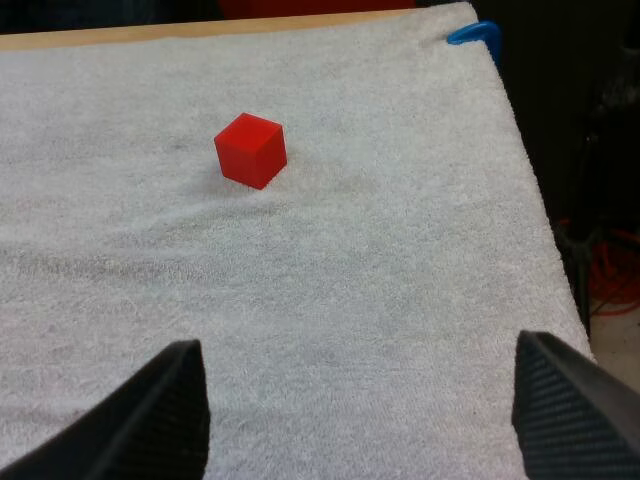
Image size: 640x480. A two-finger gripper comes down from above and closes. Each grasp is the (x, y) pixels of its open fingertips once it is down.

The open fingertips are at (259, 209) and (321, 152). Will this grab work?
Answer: No

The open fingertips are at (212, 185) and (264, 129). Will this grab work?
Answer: Yes

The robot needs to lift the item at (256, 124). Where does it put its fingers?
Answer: [[223, 190], [287, 136]]

